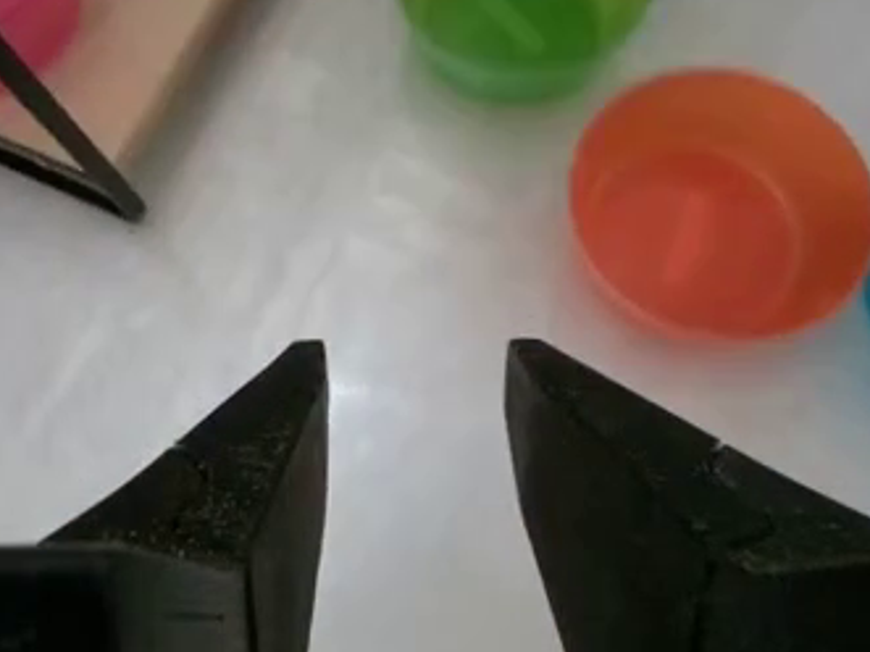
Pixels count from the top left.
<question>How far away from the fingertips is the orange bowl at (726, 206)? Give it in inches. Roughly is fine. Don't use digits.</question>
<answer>twelve inches</answer>
